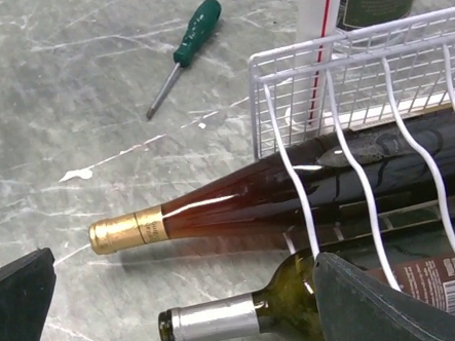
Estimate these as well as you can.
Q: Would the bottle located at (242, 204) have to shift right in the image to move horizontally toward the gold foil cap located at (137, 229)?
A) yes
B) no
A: B
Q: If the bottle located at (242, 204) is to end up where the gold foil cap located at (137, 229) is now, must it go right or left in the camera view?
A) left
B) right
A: A
